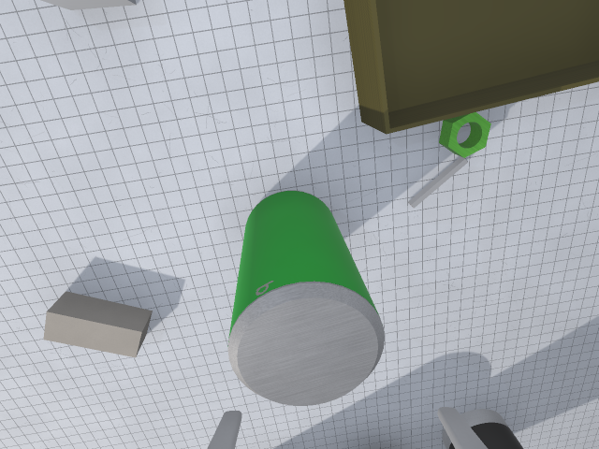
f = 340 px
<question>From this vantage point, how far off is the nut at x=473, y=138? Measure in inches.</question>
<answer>8.9 inches</answer>
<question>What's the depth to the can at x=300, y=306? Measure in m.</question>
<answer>0.128 meters</answer>
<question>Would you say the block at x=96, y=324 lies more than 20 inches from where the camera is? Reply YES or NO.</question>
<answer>NO</answer>
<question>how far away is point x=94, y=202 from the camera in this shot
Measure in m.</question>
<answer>0.229 meters</answer>
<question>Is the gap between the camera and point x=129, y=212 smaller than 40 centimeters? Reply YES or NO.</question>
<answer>YES</answer>
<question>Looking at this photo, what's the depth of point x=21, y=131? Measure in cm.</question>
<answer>20.8 centimeters</answer>
